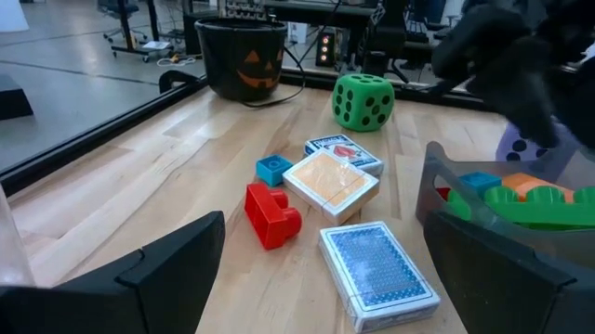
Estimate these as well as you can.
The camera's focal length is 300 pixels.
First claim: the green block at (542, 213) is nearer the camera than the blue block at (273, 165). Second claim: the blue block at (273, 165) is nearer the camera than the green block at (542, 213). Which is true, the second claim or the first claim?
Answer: The first claim
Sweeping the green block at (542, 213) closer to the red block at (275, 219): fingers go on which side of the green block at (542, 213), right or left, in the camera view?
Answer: Right
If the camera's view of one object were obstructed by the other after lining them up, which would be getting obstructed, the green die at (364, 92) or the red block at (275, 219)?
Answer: The green die
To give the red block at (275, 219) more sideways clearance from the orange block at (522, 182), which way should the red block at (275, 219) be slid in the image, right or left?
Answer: Left
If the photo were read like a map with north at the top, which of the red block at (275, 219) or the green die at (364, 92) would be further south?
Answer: The red block
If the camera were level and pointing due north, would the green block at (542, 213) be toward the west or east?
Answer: East
